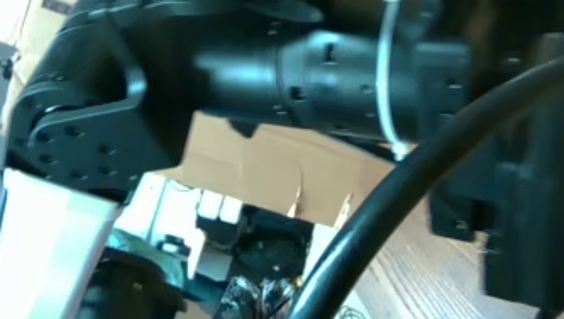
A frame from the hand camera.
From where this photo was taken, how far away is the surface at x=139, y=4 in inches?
7.0 inches
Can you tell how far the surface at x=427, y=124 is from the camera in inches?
5.8 inches
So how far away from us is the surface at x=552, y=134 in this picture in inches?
4.4 inches
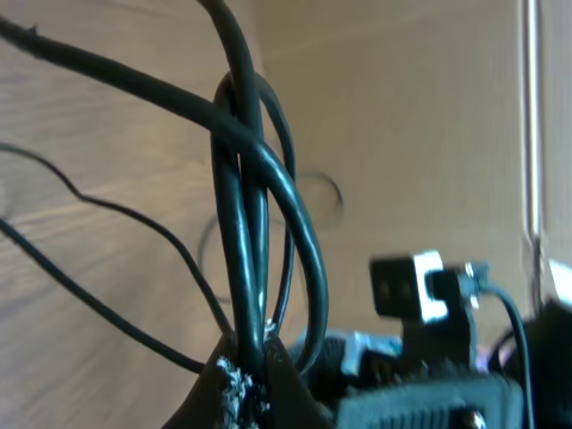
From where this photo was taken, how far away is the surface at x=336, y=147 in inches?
29.8 inches
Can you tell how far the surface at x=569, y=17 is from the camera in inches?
22.4 inches
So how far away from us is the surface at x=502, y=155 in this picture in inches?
25.7 inches
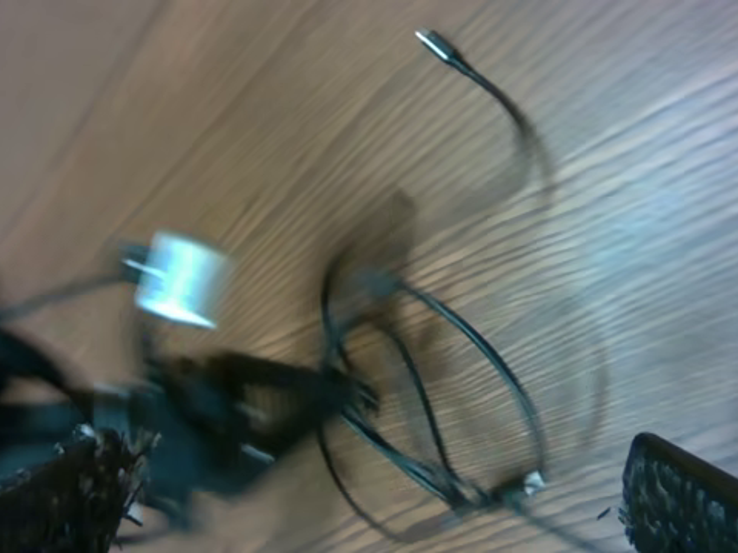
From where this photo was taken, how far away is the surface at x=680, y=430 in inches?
10.3 inches
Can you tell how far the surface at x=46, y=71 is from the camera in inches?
22.2 inches
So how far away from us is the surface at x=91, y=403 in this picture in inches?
9.1 inches
